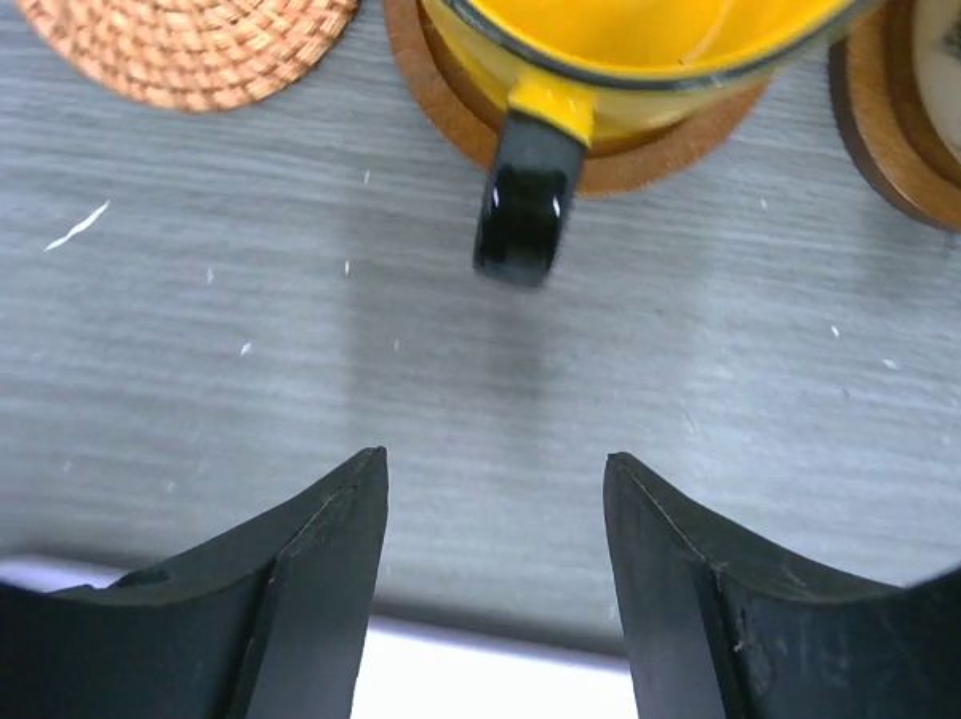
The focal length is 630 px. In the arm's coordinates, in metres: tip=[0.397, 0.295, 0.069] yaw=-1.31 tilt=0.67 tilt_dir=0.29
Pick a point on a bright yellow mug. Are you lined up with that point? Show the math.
Bright yellow mug: at (581, 72)
Spot straight below the gripper: (500, 411)
Offset right in the image: about 0.015 m
Offset up in the image: about 0.075 m
Image right, in the arm's axes = (cos(yaw), sin(yaw)) = (cos(-1.31), sin(-1.31)) = (0.258, -0.966)
Image up, in the arm's axes = (-sin(yaw), cos(yaw)) = (0.966, 0.258)
Move = offset right * image right + offset up * image up = 0.015 * (0.258, -0.966) + 0.075 * (0.966, 0.258) = (0.076, 0.005) m
New position = tip + move = (0.397, 0.295) + (0.076, 0.005) = (0.473, 0.300) m
Length of the move = sqrt(0.076^2 + 0.005^2) = 0.076 m
Lined up (within 0.02 m)? 0.076 >= 0.02, so no
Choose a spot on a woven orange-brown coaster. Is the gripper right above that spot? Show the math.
Woven orange-brown coaster: at (171, 55)
Spot straight below the gripper: (500, 411)
Offset right in the image: about -0.090 m
Offset up in the image: about 0.105 m
Image right, in the arm's axes = (cos(yaw), sin(yaw)) = (cos(-1.31), sin(-1.31)) = (0.258, -0.966)
Image up, in the arm's axes = (-sin(yaw), cos(yaw)) = (0.966, 0.258)
Move = offset right * image right + offset up * image up = -0.090 * (0.258, -0.966) + 0.105 * (0.966, 0.258) = (0.078, 0.114) m
New position = tip + move = (0.397, 0.295) + (0.078, 0.114) = (0.475, 0.409) m
Length of the move = sqrt(0.078^2 + 0.114^2) = 0.138 m
Lined up (within 0.02 m)? 0.138 >= 0.02, so no
